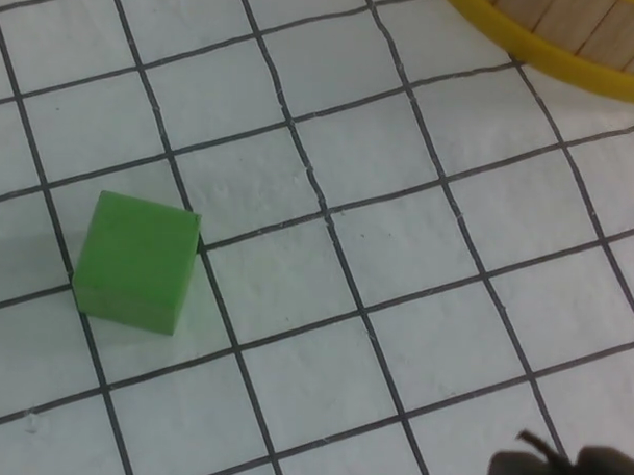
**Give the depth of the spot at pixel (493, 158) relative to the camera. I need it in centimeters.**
38.5 cm

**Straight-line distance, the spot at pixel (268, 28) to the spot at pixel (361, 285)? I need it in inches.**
4.6 in

